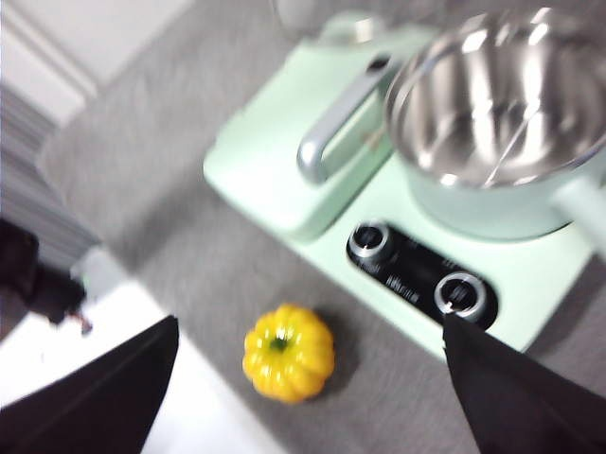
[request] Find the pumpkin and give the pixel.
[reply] (287, 352)
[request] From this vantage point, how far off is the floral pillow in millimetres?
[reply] floral pillow not found
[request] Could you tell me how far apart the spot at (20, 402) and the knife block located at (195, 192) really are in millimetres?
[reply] not in view
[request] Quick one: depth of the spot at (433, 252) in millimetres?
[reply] approximately 344 mm
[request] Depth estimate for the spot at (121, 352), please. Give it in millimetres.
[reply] approximately 98 mm
